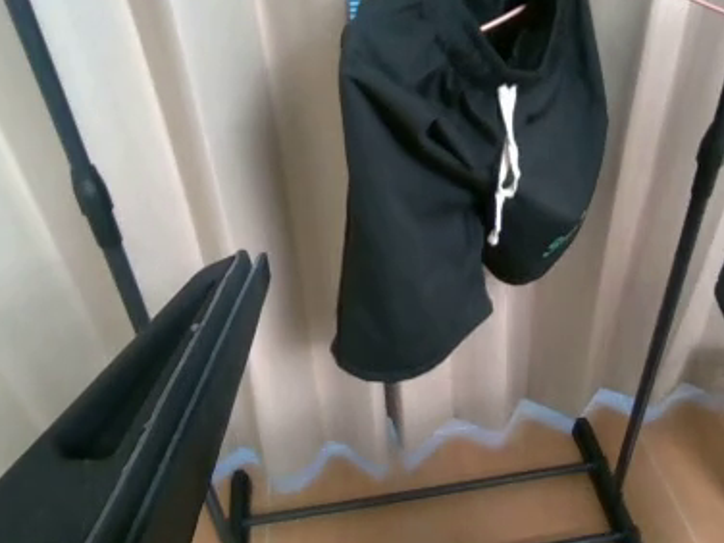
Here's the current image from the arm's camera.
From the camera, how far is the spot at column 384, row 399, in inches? The camera is 50.7 in from the spot at column 384, row 399.
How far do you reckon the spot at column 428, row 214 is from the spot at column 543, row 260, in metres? Straight line: 0.321 m.
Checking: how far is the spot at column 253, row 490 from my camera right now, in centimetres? Close to 144.1 cm.
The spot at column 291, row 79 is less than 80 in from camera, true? Yes.
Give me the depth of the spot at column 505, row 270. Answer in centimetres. 91.6 cm.
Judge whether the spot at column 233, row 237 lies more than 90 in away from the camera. No.
